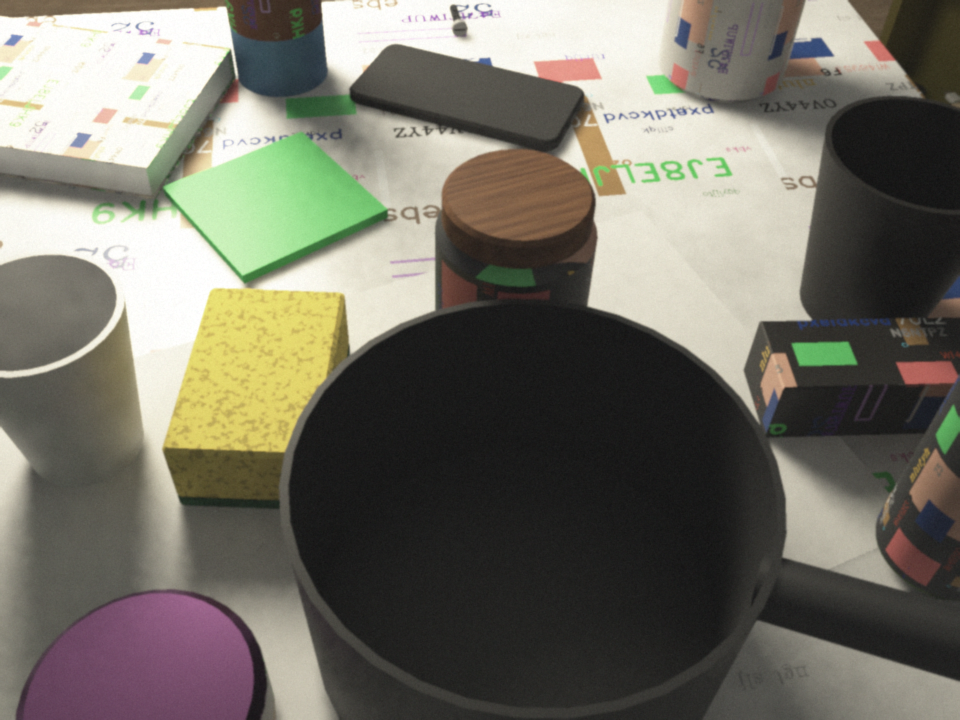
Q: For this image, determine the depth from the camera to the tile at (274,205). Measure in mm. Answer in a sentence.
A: The tile at (274,205) lies at roughly 571 millimetres from the camera.
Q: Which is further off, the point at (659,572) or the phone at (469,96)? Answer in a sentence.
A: Looking at the point at (659,572) and the phone at (469,96), the one further back is the phone at (469,96).
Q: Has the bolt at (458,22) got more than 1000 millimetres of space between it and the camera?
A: No.
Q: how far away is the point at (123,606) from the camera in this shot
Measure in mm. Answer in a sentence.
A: Looking through the camera, the point at (123,606) is about 369 millimetres away.
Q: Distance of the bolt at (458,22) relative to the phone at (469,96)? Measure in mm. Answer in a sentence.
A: Measured point to point, the phone at (469,96) and the bolt at (458,22) are 88 millimetres apart.
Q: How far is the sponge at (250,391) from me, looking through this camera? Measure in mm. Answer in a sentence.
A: The sponge at (250,391) is at a depth of 433 millimetres.
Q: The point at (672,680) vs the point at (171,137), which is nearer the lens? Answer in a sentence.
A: Depth-wise, of the point at (672,680) and the point at (171,137), the nearer is the point at (672,680).
